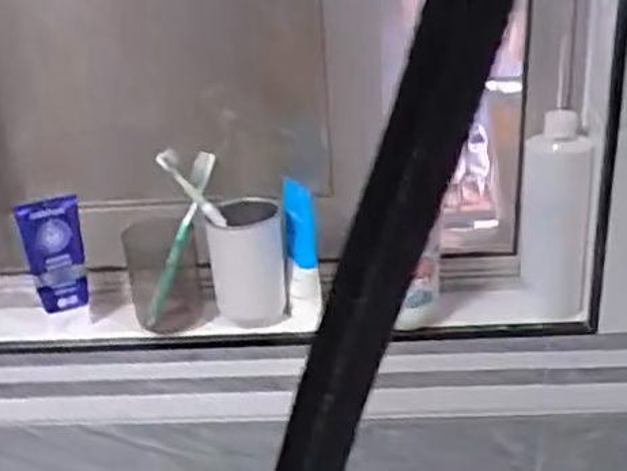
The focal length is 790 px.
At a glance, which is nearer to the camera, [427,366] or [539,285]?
[427,366]

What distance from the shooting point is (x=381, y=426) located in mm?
884

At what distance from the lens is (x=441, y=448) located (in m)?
0.89

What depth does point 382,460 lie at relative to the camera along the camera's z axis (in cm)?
90.2

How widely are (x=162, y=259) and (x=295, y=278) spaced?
14.3 cm

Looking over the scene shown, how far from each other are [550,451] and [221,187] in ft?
1.84

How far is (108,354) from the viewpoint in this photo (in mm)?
861

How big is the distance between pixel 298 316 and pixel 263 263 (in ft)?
0.32

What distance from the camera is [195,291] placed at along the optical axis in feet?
2.86

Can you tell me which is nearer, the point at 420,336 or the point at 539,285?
the point at 420,336

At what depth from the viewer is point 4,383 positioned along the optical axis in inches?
34.31

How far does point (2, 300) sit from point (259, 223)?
33.6 cm

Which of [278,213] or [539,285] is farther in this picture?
[539,285]

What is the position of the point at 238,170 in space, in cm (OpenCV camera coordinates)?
(-10.4, -9.0, 110.6)

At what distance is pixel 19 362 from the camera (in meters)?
0.87

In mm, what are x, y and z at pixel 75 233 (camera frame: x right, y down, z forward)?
(-250, -2, 834)

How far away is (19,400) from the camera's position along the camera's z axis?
0.88 metres

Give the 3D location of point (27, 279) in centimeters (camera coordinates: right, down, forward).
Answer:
(-33.0, 5.1, 91.8)

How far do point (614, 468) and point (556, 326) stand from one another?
0.20 meters

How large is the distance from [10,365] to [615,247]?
2.250 ft

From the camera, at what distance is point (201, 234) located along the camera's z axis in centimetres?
84.0
